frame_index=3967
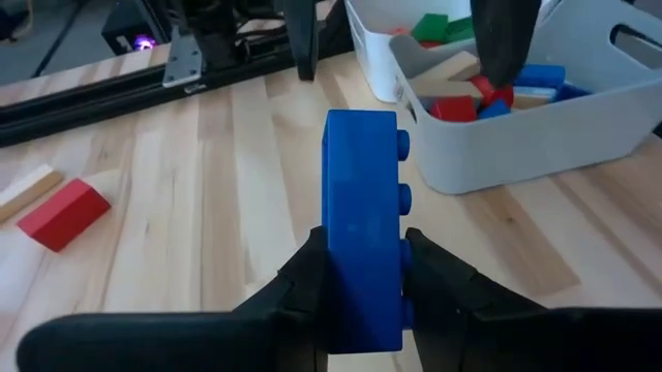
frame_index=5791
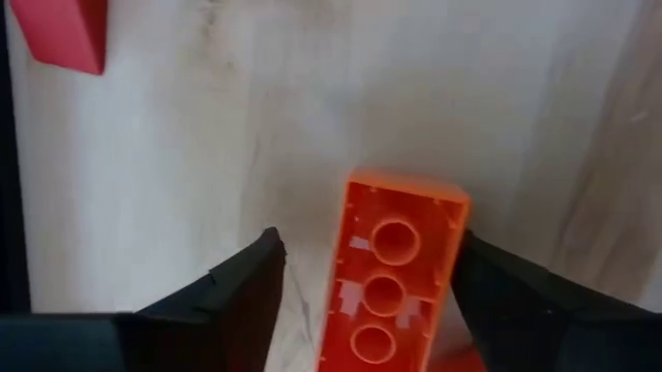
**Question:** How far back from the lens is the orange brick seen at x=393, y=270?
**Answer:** The camera is 8.2 cm from the orange brick seen at x=393, y=270.

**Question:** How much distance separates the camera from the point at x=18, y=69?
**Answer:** The depth is 11.4 cm.

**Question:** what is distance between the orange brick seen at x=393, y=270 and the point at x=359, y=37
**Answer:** It comes to 6.3 cm.

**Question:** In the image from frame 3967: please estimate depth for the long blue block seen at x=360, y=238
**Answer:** Roughly 8.8 cm from the viewpoint.

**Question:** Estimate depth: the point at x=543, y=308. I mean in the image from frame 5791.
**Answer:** Somewhere near 6.3 cm.

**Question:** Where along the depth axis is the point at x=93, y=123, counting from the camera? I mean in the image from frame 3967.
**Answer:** That's 43.5 cm.

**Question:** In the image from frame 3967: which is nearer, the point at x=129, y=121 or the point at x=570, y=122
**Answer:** Should be the point at x=570, y=122.

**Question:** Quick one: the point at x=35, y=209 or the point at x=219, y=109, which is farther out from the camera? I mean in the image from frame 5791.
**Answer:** It would be the point at x=35, y=209.

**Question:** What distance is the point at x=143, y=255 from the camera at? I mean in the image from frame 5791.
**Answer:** It's roughly 12.3 cm from the lens.

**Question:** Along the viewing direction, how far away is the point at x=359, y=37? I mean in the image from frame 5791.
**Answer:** Close to 9.3 cm.

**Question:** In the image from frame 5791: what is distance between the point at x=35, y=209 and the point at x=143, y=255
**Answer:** Looks like 4.8 cm.

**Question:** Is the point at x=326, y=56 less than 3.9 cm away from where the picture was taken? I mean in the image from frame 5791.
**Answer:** No.

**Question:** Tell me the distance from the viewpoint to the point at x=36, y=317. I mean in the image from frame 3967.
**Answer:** The point at x=36, y=317 sits about 26.0 cm away.

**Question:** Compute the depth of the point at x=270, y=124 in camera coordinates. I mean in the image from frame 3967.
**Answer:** It's 37.5 cm away.

